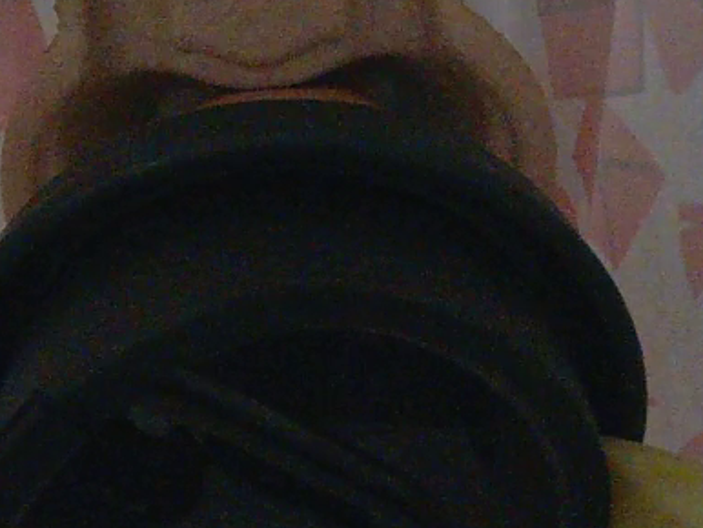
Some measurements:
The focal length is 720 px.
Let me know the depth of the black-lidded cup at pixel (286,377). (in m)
0.068
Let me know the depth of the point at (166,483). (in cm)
7.2
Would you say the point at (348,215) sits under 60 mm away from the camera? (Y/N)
N
